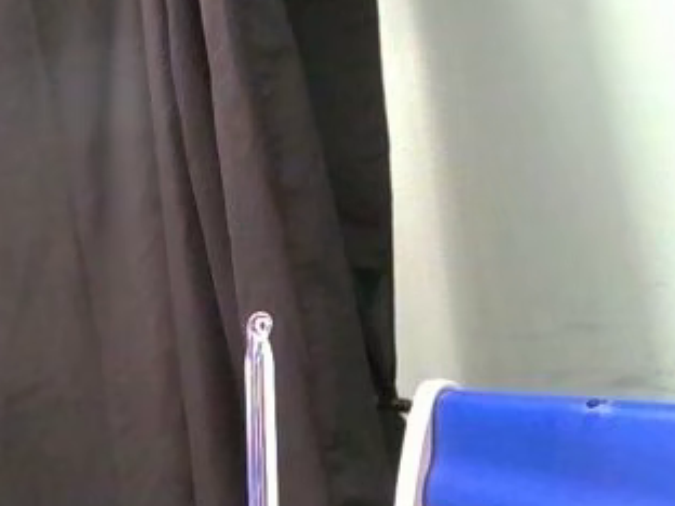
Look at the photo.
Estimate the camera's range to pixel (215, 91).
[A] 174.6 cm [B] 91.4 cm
[B] 91.4 cm
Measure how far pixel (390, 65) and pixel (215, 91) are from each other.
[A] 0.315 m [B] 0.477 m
[B] 0.477 m
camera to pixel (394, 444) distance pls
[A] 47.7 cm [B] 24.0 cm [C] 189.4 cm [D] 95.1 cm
[D] 95.1 cm
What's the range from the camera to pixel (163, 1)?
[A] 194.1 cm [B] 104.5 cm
[B] 104.5 cm
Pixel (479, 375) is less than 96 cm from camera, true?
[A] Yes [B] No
[B] No
